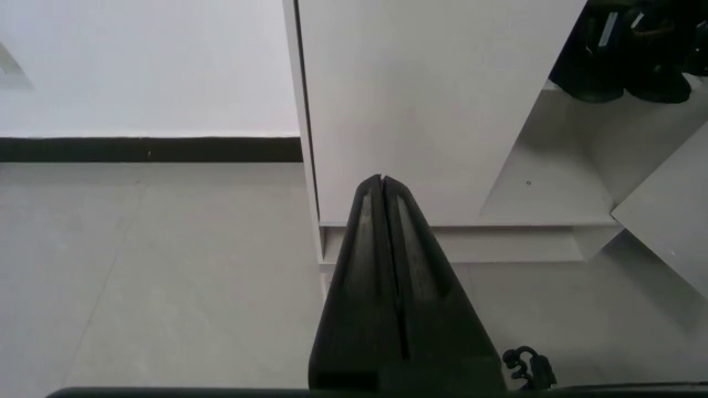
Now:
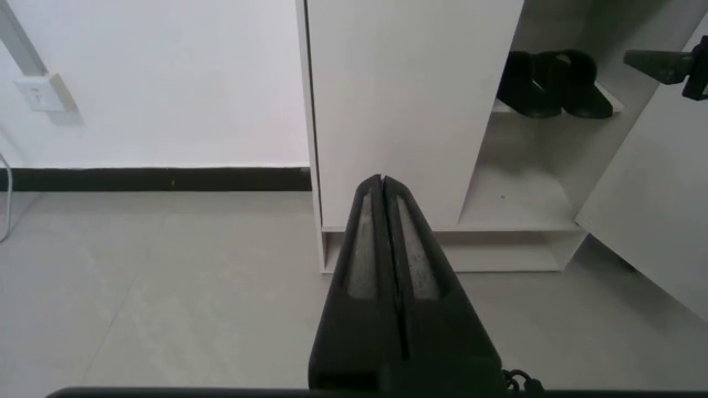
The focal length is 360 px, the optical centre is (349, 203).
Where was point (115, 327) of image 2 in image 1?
[92, 326]
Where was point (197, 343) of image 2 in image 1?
[183, 344]
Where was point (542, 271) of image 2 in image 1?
[563, 261]
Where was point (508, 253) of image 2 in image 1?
[527, 241]
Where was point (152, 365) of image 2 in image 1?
[135, 369]
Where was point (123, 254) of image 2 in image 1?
[97, 239]
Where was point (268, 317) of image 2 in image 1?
[261, 315]
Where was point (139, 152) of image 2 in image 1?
[106, 119]
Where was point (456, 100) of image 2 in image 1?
[495, 81]
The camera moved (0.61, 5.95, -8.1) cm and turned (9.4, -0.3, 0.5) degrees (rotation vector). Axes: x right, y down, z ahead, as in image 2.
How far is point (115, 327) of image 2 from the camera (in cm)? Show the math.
Same point in image 1: (92, 326)
Lens distortion: small
With the camera's turn undone = (92, 326) rotated by (-9.4, 0.3, -0.5) degrees = (77, 398)
Parallax in y = 398 - 327 = 71 px
Pixels from centre = 398 - 203 = 195 px
Depth = (focal length * move down - pixels from centre * move ahead) / parallax = (360 * 5.95 - 195 * (-8.1)) / 71 = (2142 - (-1579.5)) / 71 = 3721.5 / 71 = 52.4 cm
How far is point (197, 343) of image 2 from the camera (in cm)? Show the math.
Same point in image 1: (183, 344)
Lens distortion: small
With the camera's turn undone = (183, 344) rotated by (-9.4, 0.3, -0.5) degrees = (173, 419)
Parallax in y = 419 - 343 = 76 px
Pixels from centre = 419 - 203 = 216 px
Depth = (focal length * move down - pixels from centre * move ahead) / parallax = (360 * 5.95 - 216 * (-8.1)) / 76 = (2142 - (-1749.6)) / 76 = 3891.6 / 76 = 51.2 cm
